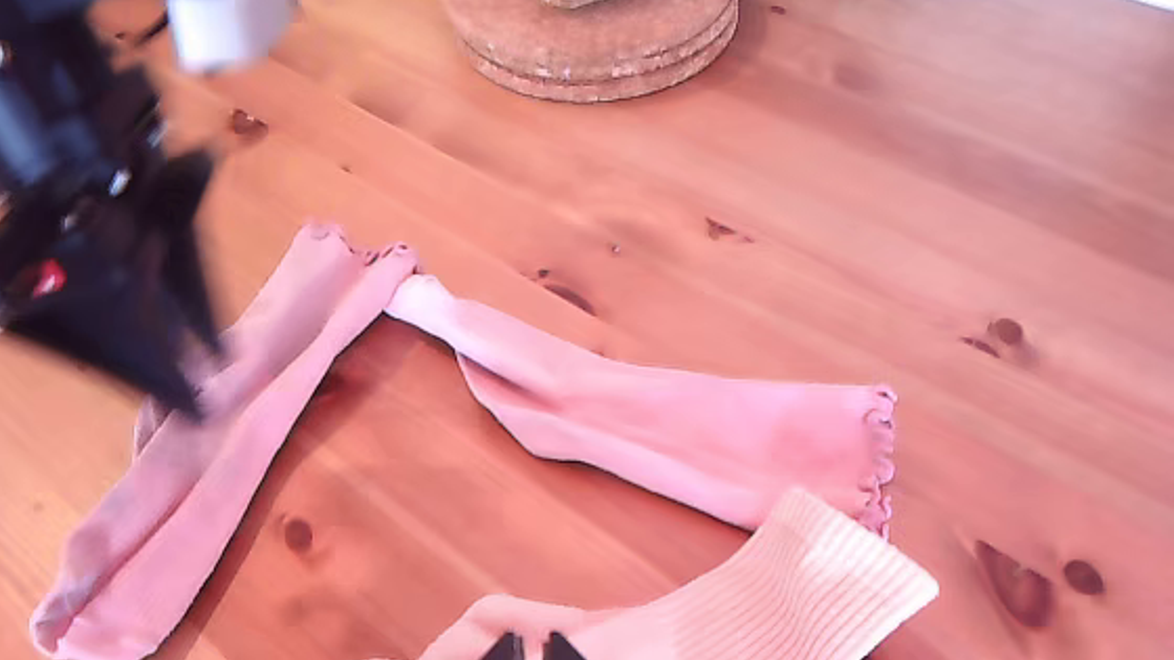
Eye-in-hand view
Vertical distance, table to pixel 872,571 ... 0.038 m
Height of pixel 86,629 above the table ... 0.019 m
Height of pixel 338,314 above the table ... 0.016 m
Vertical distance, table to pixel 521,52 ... 0.026 m
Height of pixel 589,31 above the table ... 0.031 m
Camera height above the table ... 0.334 m
